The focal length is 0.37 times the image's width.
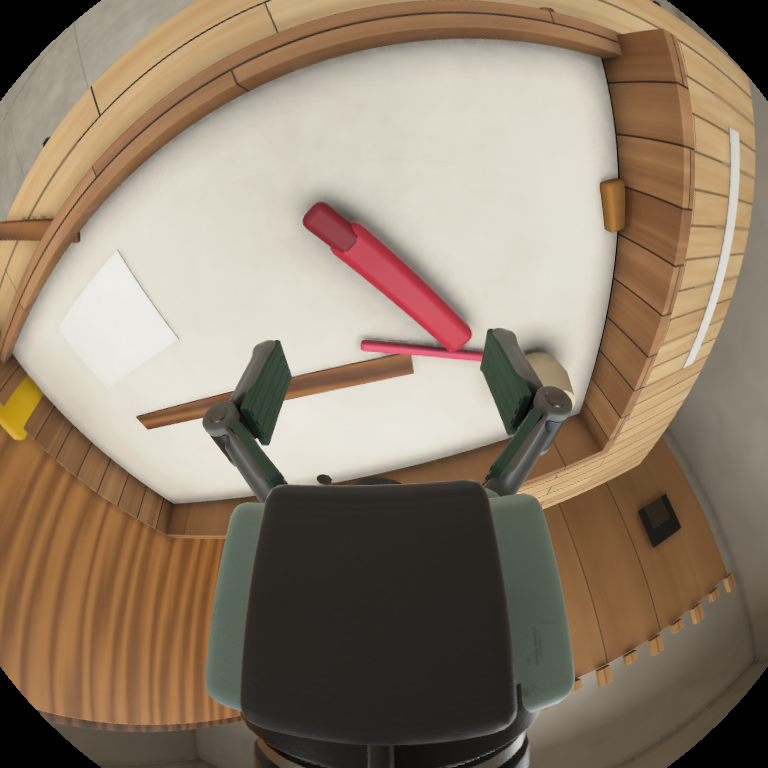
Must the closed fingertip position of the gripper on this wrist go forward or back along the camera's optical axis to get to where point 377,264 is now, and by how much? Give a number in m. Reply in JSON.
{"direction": "forward", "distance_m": 0.084}

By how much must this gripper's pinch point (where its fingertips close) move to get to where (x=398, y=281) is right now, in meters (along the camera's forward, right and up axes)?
(0.097, 0.012, 0.071)

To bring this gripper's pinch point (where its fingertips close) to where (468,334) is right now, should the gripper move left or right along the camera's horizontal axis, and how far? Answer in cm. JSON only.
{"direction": "right", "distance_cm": 8.5}

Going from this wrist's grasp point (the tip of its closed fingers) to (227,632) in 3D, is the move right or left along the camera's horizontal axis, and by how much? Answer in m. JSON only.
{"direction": "left", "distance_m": 0.030}

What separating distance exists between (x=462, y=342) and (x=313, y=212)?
186 millimetres

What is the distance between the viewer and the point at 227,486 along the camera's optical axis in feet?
1.640

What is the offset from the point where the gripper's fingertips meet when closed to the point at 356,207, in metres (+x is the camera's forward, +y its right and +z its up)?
(0.072, -0.023, 0.132)

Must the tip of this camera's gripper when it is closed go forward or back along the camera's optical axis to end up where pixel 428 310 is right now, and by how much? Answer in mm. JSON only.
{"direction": "forward", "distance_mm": 119}

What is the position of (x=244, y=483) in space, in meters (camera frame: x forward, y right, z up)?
(0.493, -0.272, -0.194)

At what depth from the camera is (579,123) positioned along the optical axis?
144mm

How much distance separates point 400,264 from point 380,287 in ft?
0.086

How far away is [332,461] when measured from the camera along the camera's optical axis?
1.496ft

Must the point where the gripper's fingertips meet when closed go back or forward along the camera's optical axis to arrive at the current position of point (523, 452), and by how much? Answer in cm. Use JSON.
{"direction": "back", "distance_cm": 5.9}

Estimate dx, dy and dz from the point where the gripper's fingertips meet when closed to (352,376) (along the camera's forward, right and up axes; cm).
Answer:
(19.6, -3.7, -0.6)

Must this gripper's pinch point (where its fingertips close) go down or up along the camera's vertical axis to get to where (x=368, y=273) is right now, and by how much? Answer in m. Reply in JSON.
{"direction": "up", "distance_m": 0.076}

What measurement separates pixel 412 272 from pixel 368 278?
38 millimetres

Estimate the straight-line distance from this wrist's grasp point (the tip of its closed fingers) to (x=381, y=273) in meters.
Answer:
0.118

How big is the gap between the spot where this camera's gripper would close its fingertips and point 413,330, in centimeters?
17.2

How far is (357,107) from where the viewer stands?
0.147 m

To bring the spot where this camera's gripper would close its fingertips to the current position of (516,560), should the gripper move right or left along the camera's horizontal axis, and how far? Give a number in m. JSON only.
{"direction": "right", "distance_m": 0.025}
